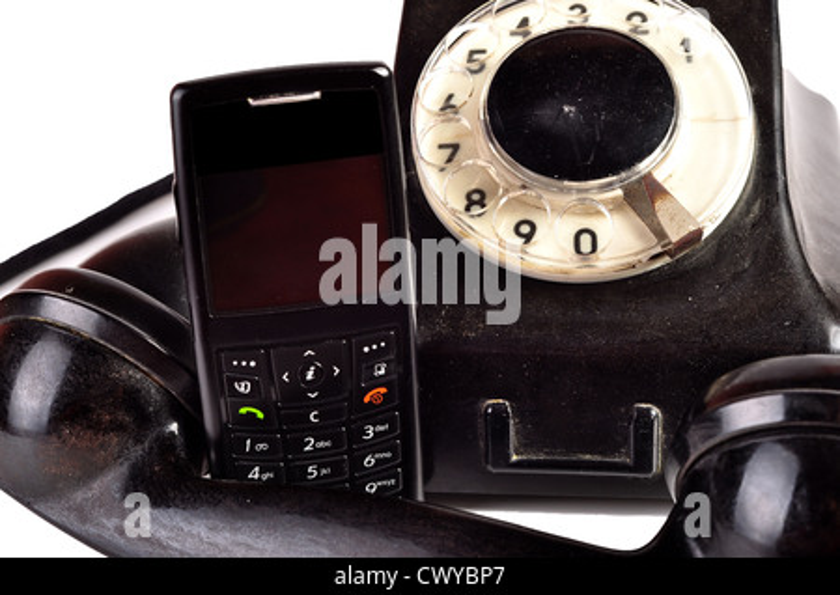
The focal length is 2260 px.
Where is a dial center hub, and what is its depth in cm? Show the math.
Pixel: (581, 105)
Opposite edges: (488, 110), (674, 99)
Apparent size = sqrt((674 - 488)^2 + (110 - 99)^2) = 186 px
Actual size: about 4.4 cm
Depth = focal length * actual size / apparent size = 2260 * 4.4 / 186 = 53.5 cm
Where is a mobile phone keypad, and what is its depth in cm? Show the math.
Pixel: (316, 413)
Opposite edges: (223, 407), (400, 420)
Apparent size = sqrt((400 - 223)^2 + (420 - 407)^2) = 177 px
Actual size: about 4.0 cm
Depth = focal length * actual size / apparent size = 2260 * 4.0 / 177 = 51.1 cm
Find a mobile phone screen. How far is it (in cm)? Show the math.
Pixel: (284, 193)
Opposite edges: (215, 314), (344, 90)
Apparent size = sqrt((344 - 215)^2 + (314 - 90)^2) = 258 px
Actual size: about 5.7 cm
Depth = focal length * actual size / apparent size = 2260 * 5.7 / 258 = 49.9 cm
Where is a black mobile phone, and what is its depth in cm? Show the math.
Pixel: (280, 276)
Opposite edges: (273, 71), (325, 485)
Apparent size = sqrt((325 - 273)^2 + (485 - 71)^2) = 417 px
Actual size: about 9.3 cm
Depth = focal length * actual size / apparent size = 2260 * 9.3 / 417 = 50.4 cm
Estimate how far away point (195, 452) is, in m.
0.52
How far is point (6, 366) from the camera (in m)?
0.51
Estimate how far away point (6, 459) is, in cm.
50.9
